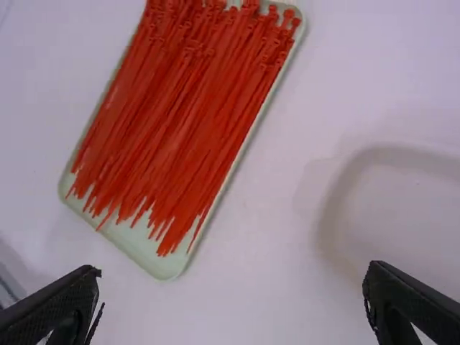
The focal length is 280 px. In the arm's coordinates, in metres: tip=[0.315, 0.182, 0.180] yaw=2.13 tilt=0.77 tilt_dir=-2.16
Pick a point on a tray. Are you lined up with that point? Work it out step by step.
Tray: pixel (131, 241)
Where the gripper would land if lowered vertically: (313, 254)
Gap right in the image ≈ -0.235 m
Gap up in the image ≈ 0.017 m
Image right, in the arm's axes = (cos(yaw), sin(yaw)) = (cos(2.13), sin(2.13)) = (-0.531, 0.848)
Image up, in the arm's axes = (-sin(yaw), cos(yaw)) = (-0.848, -0.531)
Move = gap right × image right + gap up × image up = -0.235 × (-0.531, 0.848) + 0.017 × (-0.848, -0.531) = (0.110, -0.208) m
Target = tip + move = (0.315, 0.182) + (0.110, -0.208) = (0.425, -0.026) m
Length of the move = √(0.110² + (-0.208)²) = 0.235 m
Lined up (within 0.02 m)? 0.235 ≥ 0.02, so no
